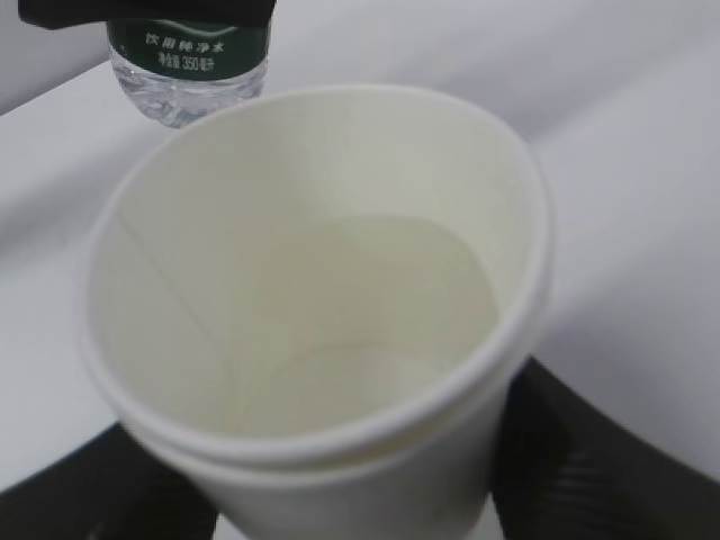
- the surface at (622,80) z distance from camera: 30.1 cm
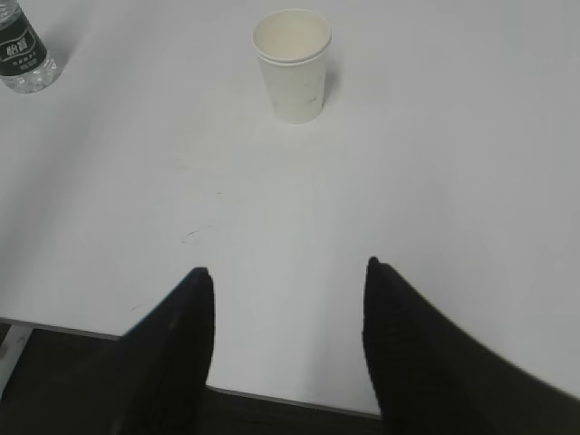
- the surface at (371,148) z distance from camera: 43.7 cm
